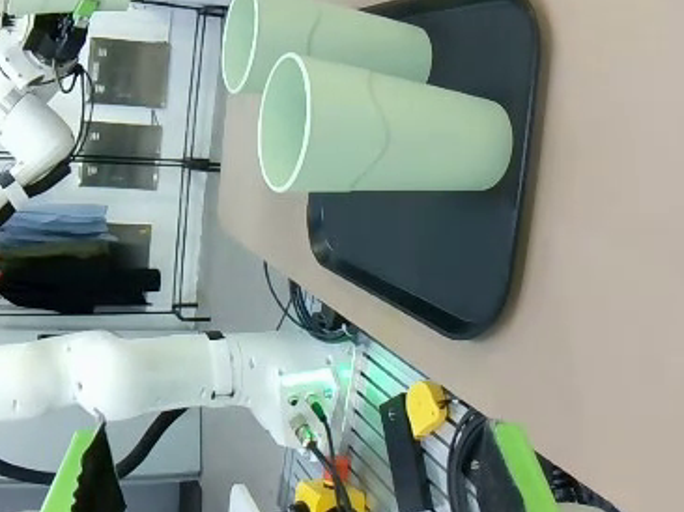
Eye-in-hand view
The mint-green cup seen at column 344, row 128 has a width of 7.2 centimetres.
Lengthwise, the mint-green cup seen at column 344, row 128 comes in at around 17.1 centimetres.
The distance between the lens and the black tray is 53.6 centimetres.
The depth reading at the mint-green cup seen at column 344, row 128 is 38.6 centimetres.
